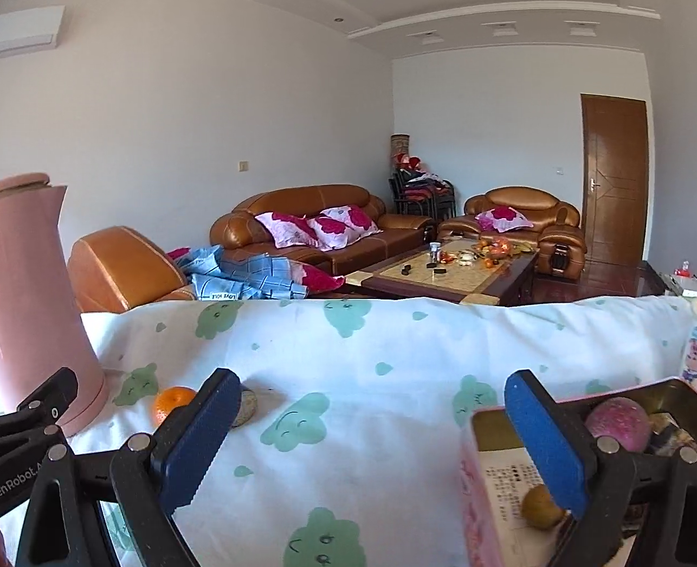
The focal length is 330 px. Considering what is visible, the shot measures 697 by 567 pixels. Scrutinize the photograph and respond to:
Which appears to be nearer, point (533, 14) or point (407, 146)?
point (533, 14)

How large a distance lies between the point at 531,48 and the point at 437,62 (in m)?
1.34

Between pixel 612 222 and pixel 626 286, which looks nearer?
pixel 626 286

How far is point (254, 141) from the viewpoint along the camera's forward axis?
271.6cm

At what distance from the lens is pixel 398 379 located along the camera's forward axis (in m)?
0.27

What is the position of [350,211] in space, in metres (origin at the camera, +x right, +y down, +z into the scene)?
(0.014, -0.662, 3.043)

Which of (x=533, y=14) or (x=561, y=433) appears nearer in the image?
(x=561, y=433)

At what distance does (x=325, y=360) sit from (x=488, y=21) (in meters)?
4.06

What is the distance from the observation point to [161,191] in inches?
83.76

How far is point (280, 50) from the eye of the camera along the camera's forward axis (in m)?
2.67

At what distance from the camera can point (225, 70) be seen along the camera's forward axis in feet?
7.52

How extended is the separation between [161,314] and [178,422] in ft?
0.97

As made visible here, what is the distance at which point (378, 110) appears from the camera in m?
4.04

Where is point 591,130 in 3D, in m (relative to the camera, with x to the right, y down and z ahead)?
(2.893, -1.845, 2.897)

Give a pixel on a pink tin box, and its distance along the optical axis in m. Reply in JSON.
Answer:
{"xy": [482, 517], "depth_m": 0.118}

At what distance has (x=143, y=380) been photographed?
280 millimetres

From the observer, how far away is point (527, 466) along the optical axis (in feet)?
0.58

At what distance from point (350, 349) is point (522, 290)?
1.81 metres
